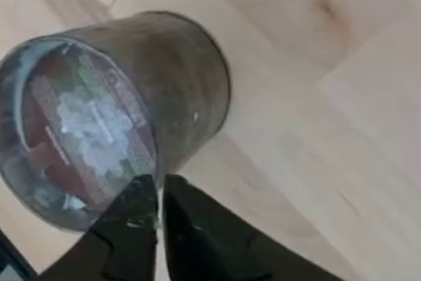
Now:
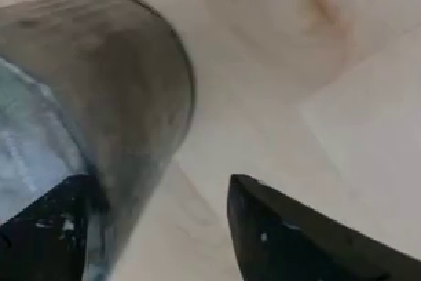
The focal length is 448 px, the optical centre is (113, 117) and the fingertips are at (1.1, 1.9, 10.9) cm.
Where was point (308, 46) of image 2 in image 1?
[320, 38]
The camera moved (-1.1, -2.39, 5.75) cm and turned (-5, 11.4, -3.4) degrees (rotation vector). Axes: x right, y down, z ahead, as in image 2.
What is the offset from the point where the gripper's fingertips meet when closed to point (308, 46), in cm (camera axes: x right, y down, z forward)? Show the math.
In image 1: (320, 38)
Lens distortion: small
Corrected for the turn = (320, 38) rotated by (5, -11.4, 3.4) degrees = (227, 13)
Shift in x = 227 - 308 = -81 px
Pixels from centre = 227 - 113 = 114 px
Depth = (focal length × move right - pixels from centre × move ahead) / shift = (448 × (-1.1) - 114 × 5.75) / (-81) = (-492.8 - 655.5) / (-81) = -1148.3 / (-81) = 14.2 cm
Right of the camera = (x - centre x) × depth / focal length = (308 - 113) × 14.2 / 448 = 6.2 cm
Down from the camera = (y - centre y) × depth / focal length = (46 - 117) × 14.2 / 448 = -2.3 cm
From the fingertips = (right, down, depth) - fingertips = (6.2, -2.3, 14.2) - (1.1, 1.9, 10.9) = (5.1, -4.2, 3.3) cm
Would closing now pinch that exact spot? no
